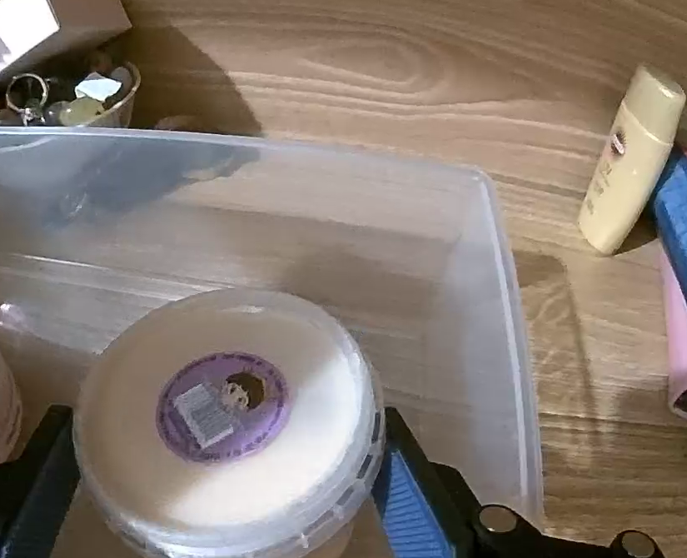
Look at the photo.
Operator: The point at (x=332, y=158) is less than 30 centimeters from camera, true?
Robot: Yes.
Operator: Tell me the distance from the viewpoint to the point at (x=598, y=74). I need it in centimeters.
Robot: 24.4 centimeters.
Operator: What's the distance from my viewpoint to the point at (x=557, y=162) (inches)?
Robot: 11.3 inches.
